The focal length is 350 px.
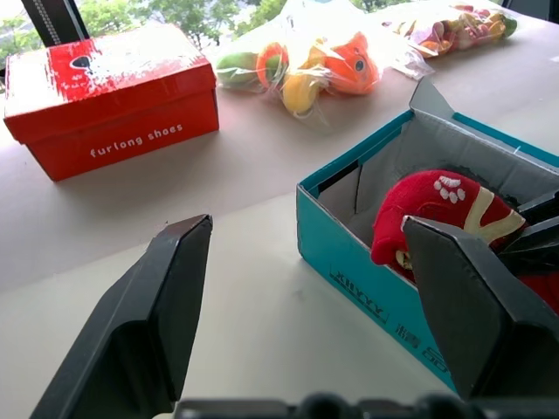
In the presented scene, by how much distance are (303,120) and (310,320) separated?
0.256 m

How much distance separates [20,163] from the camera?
1.335ft

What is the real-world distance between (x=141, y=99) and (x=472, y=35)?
49.5 cm

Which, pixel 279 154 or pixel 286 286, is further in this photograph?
pixel 279 154

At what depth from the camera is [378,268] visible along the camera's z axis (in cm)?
20.1

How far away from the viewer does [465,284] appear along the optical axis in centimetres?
7.2

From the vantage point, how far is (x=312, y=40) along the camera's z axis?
414mm

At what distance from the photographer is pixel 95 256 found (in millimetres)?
305

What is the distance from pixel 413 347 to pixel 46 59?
470mm

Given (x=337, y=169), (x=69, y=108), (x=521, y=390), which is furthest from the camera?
(x=69, y=108)

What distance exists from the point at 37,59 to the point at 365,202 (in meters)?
0.399

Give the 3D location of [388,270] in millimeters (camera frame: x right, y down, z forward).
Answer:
(61, 34, 195)

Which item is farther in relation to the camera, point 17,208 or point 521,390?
point 17,208

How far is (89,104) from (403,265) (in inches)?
12.59

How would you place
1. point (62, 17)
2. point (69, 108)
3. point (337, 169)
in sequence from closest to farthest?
point (337, 169) → point (69, 108) → point (62, 17)

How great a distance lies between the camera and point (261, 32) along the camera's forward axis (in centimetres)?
47.7

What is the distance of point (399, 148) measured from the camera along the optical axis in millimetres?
296

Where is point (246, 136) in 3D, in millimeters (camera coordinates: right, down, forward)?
(-40, -89, 412)

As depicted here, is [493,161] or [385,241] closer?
[385,241]

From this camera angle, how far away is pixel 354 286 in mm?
239

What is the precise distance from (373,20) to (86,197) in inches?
19.55

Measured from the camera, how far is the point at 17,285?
288 mm

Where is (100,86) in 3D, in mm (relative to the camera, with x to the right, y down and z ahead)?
(-179, -124, 341)
